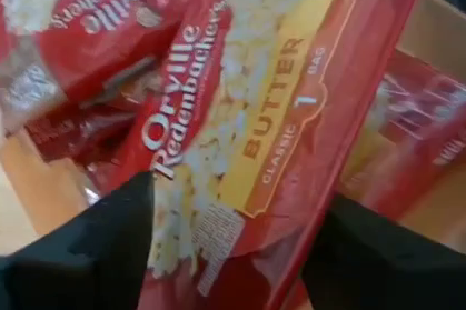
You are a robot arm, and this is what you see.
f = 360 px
1. How far left or right of the fingertips is the topmost bag at <273, 135> in inches?
0.4 right
2. Along the gripper frame's vertical axis, how far is the topmost bag at <273, 135> from where the gripper points in inches?
1.0 up
